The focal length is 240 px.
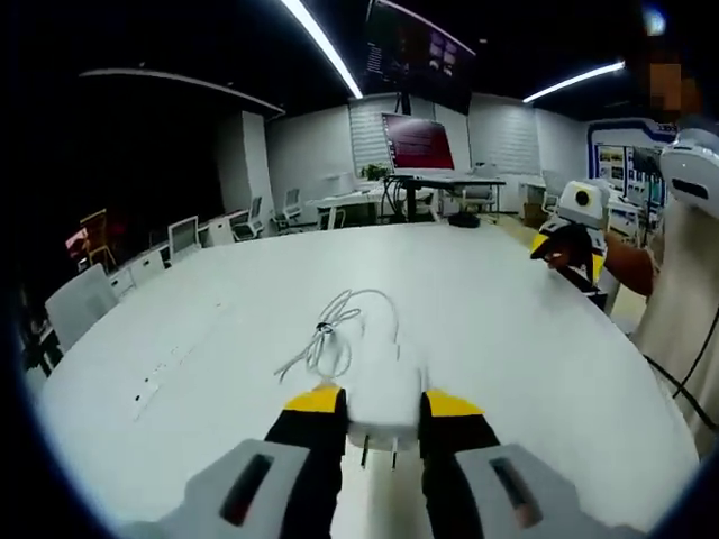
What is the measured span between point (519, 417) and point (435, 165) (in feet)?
2.870

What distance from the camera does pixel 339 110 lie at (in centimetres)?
374.1

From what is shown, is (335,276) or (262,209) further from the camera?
(262,209)

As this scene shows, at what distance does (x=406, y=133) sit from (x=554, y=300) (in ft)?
2.439

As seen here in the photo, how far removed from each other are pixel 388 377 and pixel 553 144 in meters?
5.904

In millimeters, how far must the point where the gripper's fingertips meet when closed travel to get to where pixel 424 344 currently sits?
126

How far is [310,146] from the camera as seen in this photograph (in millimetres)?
4002

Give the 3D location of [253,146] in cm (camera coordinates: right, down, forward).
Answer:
(-206.4, -218.0, 310.8)

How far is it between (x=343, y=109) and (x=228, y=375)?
16.099ft

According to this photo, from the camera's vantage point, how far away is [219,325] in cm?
30.2

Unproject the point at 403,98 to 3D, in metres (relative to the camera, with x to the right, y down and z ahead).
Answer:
(0.101, -0.689, 0.716)

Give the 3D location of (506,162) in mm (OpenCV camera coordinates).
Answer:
(2579, -2313, 3842)

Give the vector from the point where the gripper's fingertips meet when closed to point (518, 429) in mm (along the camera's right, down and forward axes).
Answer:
(109, 64, 3)

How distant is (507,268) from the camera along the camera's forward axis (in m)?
0.373

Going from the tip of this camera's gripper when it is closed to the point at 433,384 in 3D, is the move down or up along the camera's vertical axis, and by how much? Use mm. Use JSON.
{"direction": "down", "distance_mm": 42}

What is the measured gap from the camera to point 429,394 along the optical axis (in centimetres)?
9.6

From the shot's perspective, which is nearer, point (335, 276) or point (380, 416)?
point (380, 416)

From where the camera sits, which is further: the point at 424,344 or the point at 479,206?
the point at 479,206

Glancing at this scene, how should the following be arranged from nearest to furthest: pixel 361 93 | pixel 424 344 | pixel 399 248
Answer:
pixel 424 344, pixel 399 248, pixel 361 93

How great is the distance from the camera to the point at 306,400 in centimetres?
8.9

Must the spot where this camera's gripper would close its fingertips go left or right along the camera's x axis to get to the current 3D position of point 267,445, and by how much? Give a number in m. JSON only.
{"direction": "left", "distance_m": 0.031}

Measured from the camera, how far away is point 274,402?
17.9 centimetres

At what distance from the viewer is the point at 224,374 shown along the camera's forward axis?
0.209 metres

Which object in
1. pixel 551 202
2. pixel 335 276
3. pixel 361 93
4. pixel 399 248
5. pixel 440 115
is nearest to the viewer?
pixel 335 276

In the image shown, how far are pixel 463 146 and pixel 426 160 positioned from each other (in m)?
4.093

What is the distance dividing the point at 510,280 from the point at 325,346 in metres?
0.293

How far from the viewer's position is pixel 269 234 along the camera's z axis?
370.1 centimetres
